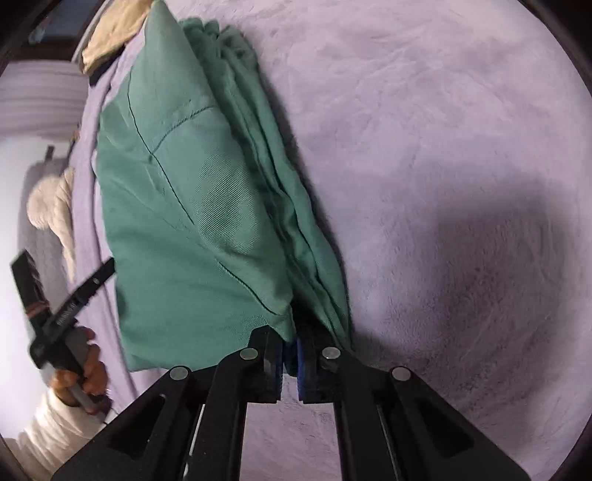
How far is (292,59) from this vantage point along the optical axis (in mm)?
98

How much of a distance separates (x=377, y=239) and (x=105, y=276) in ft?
1.04

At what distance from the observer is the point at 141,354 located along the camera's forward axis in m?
0.17

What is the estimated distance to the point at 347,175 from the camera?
0.09 meters

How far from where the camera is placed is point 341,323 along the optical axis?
0.10 metres

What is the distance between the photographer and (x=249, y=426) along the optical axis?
0.477 ft

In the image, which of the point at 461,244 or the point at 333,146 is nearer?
the point at 461,244

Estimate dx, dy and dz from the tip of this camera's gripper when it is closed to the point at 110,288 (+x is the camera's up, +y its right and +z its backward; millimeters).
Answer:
(-45, -394, -242)

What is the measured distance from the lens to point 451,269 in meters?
0.07

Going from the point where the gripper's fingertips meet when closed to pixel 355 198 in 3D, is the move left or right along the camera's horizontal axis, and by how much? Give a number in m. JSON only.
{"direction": "right", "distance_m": 0.026}

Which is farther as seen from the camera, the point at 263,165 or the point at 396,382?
the point at 263,165

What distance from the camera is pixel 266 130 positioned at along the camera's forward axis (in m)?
0.10

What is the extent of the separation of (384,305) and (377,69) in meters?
0.11

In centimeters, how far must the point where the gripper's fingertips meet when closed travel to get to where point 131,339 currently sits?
17.5

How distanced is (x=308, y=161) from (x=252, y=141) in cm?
3.0

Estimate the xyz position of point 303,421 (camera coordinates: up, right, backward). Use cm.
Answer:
(-10.7, 0.8, -11.4)

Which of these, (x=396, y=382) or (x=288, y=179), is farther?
(x=288, y=179)

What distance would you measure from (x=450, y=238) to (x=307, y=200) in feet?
0.21

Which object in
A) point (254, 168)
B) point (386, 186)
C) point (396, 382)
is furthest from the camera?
point (254, 168)

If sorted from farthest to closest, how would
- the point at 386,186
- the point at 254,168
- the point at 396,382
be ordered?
1. the point at 254,168
2. the point at 386,186
3. the point at 396,382

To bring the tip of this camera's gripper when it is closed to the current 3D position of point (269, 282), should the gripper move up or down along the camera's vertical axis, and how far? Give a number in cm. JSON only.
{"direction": "up", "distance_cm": 2.4}

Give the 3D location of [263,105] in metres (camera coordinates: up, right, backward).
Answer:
(0.079, -0.015, -0.103)

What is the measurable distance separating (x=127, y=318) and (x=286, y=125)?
0.716 ft

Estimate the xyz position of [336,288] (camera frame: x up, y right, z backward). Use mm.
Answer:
(-16, 19, -96)

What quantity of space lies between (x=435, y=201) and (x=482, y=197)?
0.067ft

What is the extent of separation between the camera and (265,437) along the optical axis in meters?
0.14

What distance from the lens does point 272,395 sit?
0.06 meters
